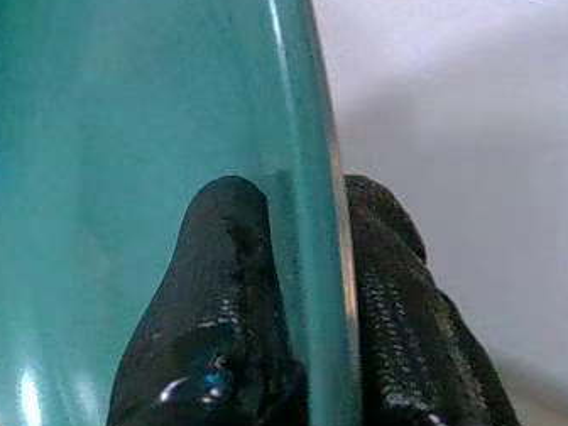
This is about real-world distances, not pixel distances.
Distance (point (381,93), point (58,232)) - 14.6 centimetres.
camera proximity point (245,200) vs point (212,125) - Point (245,200).
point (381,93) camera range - 27.5 centimetres.
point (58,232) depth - 18.2 centimetres.
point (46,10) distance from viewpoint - 15.9 centimetres.
